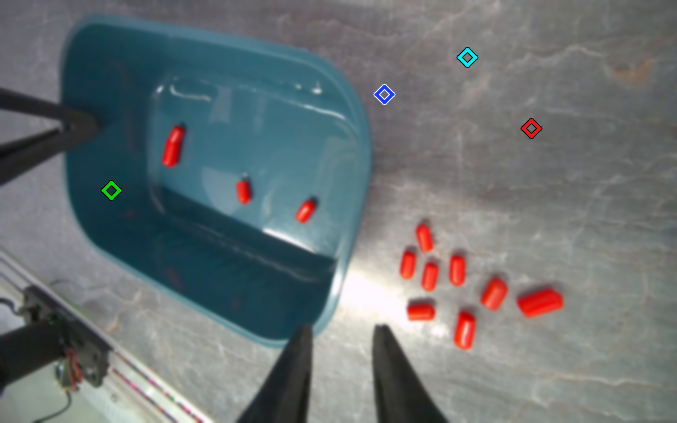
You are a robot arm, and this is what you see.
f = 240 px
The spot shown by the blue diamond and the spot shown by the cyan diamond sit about 5.5 cm from each other.
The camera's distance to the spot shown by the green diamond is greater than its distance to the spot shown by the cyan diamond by 6.5 cm.
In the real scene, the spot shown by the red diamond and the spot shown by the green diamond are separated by 33.9 cm, point to point.
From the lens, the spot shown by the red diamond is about 14.7 cm away.
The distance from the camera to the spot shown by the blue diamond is 17.2 cm.
